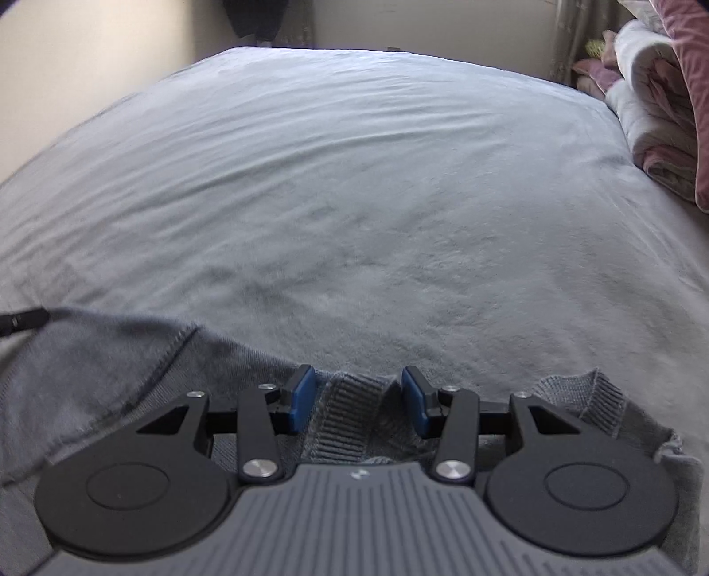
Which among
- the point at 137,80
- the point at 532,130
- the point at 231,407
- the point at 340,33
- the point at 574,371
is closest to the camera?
the point at 231,407

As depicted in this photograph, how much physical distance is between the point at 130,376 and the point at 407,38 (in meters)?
2.193

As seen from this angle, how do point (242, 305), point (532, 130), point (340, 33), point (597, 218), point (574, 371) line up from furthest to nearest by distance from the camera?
1. point (340, 33)
2. point (532, 130)
3. point (597, 218)
4. point (242, 305)
5. point (574, 371)

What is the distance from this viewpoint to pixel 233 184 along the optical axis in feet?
0.964

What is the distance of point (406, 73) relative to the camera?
0.611 meters

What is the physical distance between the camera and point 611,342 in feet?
0.552

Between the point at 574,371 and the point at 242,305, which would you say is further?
the point at 242,305

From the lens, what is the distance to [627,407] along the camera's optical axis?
11.7cm

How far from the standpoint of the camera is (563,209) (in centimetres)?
26.2

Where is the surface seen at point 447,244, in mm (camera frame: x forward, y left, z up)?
(229, -66, 39)

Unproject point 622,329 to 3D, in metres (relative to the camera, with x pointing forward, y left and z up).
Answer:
(0.173, -0.185, -0.022)

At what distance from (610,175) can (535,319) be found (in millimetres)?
321

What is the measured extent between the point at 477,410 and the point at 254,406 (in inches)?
2.36

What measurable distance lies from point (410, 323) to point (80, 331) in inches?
9.41

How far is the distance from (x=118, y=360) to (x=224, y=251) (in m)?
0.111

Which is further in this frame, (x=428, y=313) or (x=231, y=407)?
(x=428, y=313)

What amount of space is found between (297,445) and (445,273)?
14.4 centimetres

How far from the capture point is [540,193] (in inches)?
10.97

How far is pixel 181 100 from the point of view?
0.584 meters

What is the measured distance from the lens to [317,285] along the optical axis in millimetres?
207

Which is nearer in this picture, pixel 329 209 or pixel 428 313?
pixel 428 313

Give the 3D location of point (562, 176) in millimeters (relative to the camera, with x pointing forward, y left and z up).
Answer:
(306, -237, 140)

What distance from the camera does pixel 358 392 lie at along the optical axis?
0.407ft
